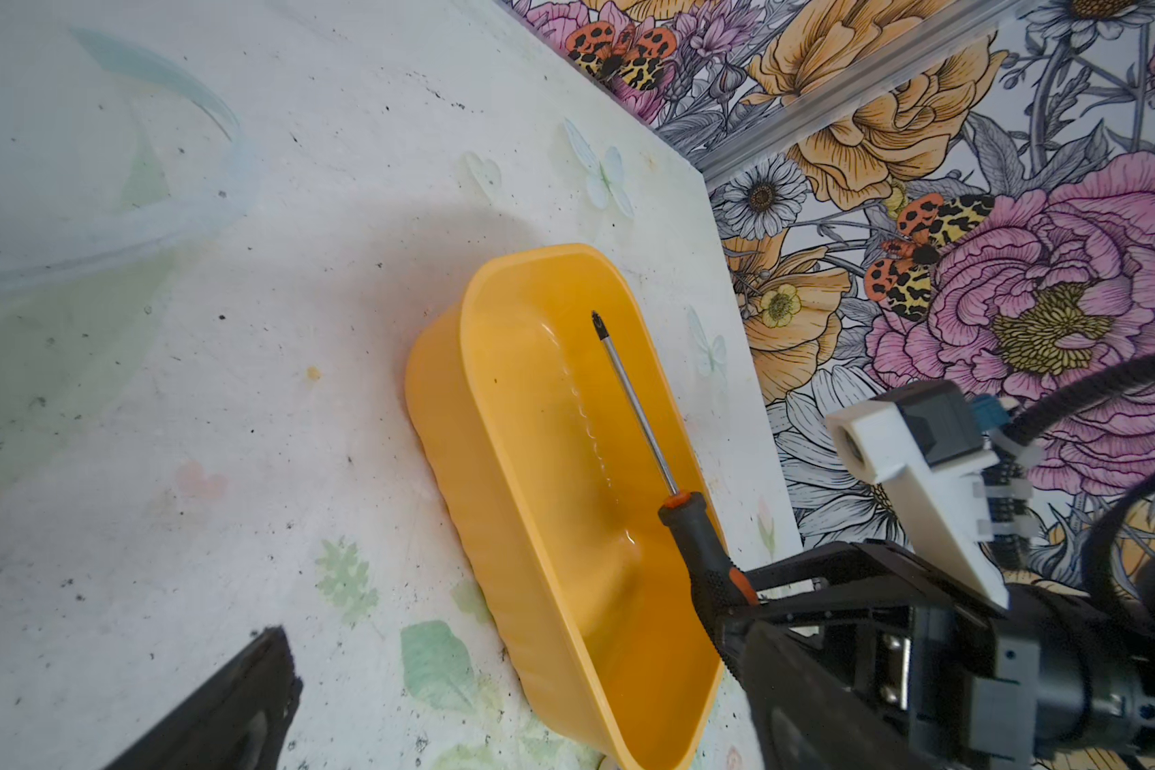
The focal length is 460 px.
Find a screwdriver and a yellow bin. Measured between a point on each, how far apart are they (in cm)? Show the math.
Screwdriver: at (721, 586), depth ≈ 23.5 cm
Yellow bin: at (520, 413), depth ≈ 29.4 cm
Gap across the image ≈ 13.1 cm
Depth gap = 29.4 - 23.5 = 5.9 cm
Distance = √(gap across the image² + depth gap²) = √(13.1² + 5.9²) = 14.4 cm
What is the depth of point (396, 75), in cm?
28.9
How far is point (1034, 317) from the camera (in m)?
0.559
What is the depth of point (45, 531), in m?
0.136
